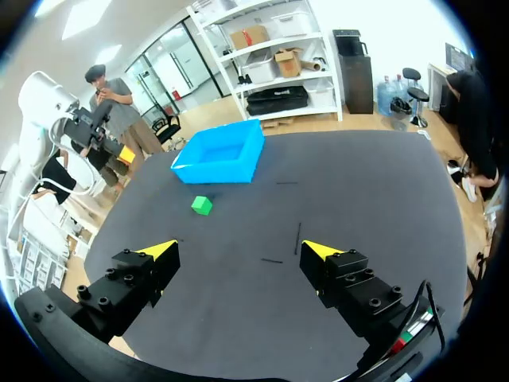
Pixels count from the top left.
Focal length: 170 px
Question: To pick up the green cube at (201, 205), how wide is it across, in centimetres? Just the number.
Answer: 5

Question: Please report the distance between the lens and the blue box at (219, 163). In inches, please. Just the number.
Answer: 14

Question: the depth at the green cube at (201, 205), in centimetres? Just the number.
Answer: 36

